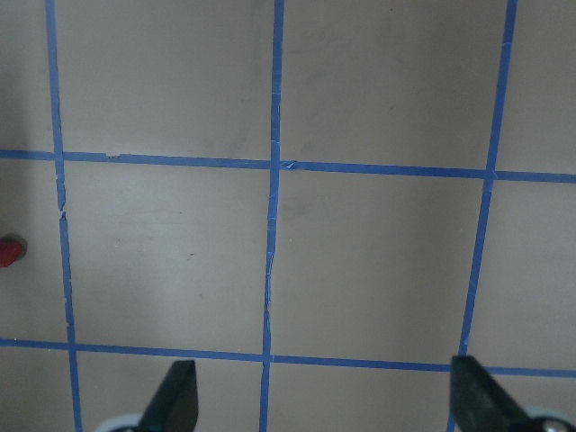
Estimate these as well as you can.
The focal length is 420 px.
The picture puts the spot at x=184, y=55 at a depth of 44.5 centimeters.
The picture puts the spot at x=445, y=284 at a depth of 49.0 centimeters.
The picture puts the spot at x=23, y=111 at a depth of 46.2 centimeters.
The picture puts the spot at x=491, y=366 at a depth of 51.0 centimeters.
The picture puts the spot at x=425, y=166 at a depth of 46.2 centimeters.
